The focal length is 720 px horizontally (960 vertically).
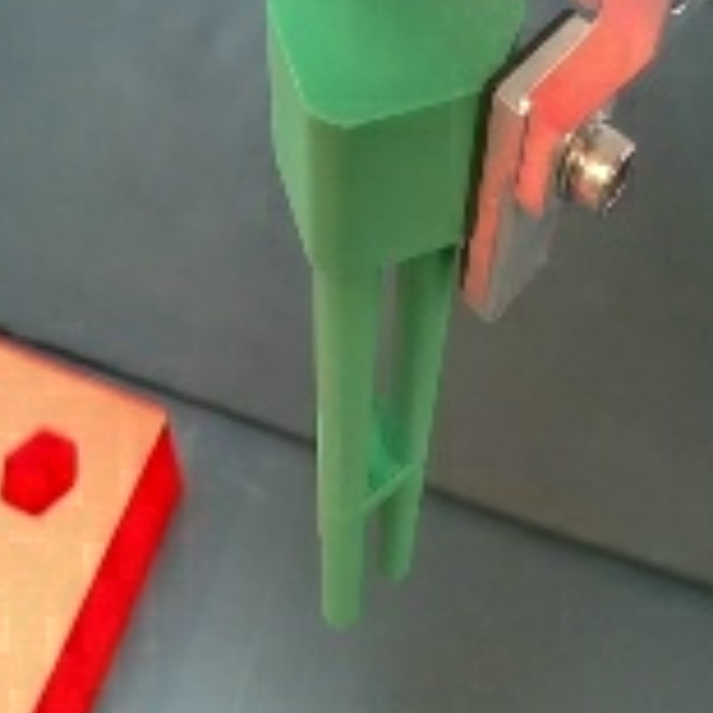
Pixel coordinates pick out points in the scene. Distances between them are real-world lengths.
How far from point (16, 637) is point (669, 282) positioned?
31.3cm

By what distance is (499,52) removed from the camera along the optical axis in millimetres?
115

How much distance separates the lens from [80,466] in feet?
1.086

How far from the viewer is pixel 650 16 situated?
0.094 m

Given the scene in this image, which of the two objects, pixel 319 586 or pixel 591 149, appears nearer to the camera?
pixel 591 149

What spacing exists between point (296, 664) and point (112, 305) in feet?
0.600

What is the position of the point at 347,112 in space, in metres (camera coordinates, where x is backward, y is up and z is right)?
(-0.107, 0.027, -0.001)

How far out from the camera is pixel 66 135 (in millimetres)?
401

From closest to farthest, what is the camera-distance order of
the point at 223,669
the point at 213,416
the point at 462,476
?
1. the point at 223,669
2. the point at 462,476
3. the point at 213,416

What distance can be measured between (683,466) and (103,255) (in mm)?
319

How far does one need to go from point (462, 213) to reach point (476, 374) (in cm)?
25.1

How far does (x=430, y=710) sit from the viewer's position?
0.333 metres

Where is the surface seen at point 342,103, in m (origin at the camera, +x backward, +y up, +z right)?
(-0.108, 0.029, -0.002)

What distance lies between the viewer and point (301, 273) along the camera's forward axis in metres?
0.382

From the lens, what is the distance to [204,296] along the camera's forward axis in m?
0.396

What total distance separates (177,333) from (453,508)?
168 millimetres

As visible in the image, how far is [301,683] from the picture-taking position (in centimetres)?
33.8

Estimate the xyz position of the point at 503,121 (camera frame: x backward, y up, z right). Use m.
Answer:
(-0.109, 0.027, 0.023)

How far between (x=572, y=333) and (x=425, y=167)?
0.854ft

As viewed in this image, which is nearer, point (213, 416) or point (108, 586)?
point (108, 586)

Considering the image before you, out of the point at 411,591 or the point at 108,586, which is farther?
the point at 411,591

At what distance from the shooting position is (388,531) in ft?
0.692

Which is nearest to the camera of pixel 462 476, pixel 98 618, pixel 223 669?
pixel 98 618
